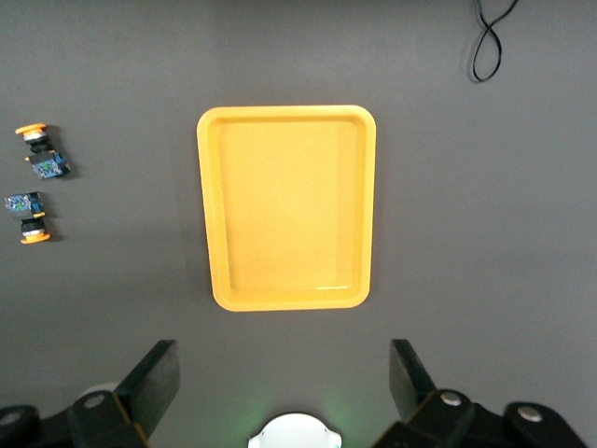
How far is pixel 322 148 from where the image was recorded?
57.1 centimetres

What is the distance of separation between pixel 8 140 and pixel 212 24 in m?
0.36

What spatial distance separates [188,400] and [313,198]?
0.47 meters

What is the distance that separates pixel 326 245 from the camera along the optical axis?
0.62m

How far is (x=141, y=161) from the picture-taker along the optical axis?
1.871 ft

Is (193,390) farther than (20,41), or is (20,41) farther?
(193,390)

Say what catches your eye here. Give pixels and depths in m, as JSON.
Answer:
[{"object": "yellow tray", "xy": [287, 205], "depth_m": 0.597}, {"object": "yellow-capped buttons", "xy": [28, 216], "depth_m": 0.563}]

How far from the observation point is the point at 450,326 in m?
0.68

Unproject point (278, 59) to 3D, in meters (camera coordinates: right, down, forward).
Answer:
(-0.034, -0.246, 0.533)

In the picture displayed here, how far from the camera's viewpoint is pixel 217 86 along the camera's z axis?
0.54m

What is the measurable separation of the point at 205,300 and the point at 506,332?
1.866 ft

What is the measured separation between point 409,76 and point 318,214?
25.5 centimetres

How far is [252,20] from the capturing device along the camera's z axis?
517 millimetres

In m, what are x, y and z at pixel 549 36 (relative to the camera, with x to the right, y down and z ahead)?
(0.372, -0.282, 0.535)

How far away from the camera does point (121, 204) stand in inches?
23.22

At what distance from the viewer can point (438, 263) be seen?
2.095 feet

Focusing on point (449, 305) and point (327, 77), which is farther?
point (449, 305)

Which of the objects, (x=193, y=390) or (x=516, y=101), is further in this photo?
(x=193, y=390)
